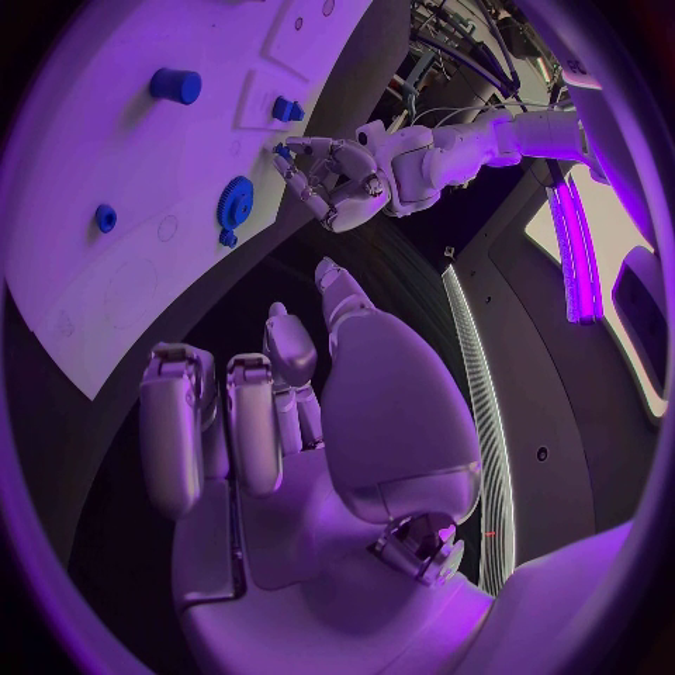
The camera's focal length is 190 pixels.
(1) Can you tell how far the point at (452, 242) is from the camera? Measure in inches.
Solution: 99.5 in.
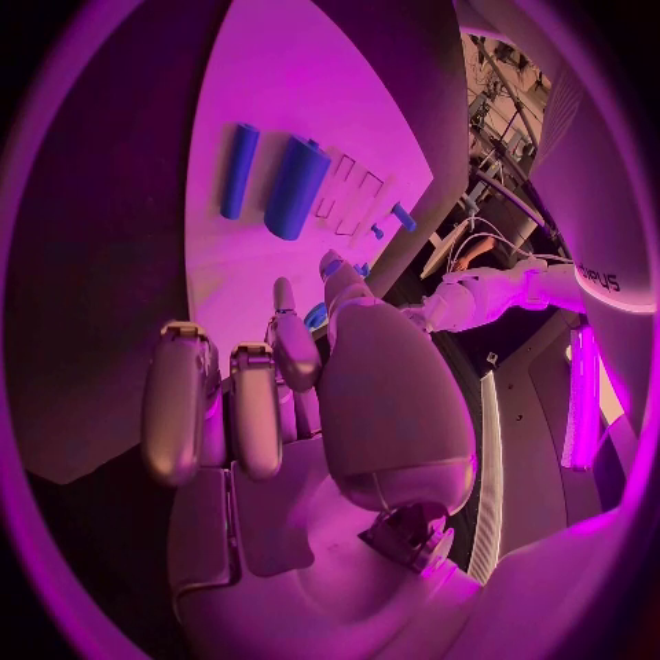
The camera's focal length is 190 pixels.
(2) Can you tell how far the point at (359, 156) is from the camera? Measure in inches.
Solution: 6.1 in.
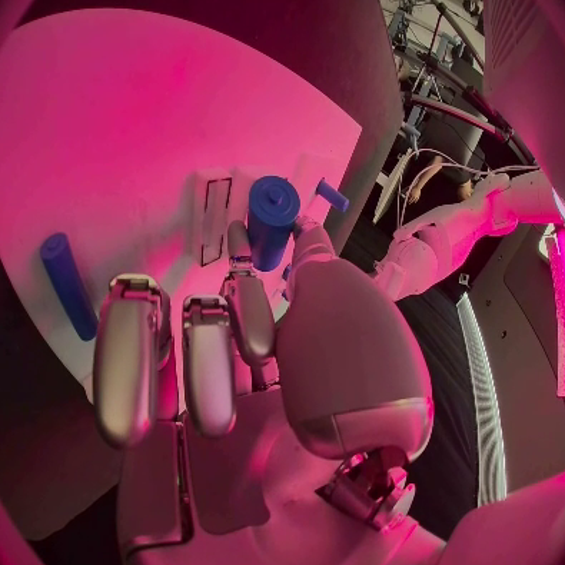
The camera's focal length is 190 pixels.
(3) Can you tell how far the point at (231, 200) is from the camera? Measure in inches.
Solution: 4.9 in.
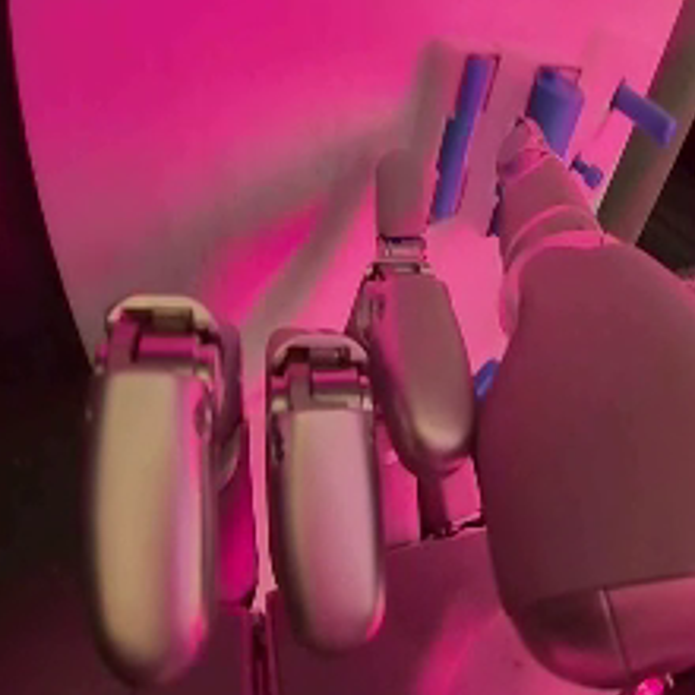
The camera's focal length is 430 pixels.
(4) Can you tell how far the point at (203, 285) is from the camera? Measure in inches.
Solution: 4.7 in.
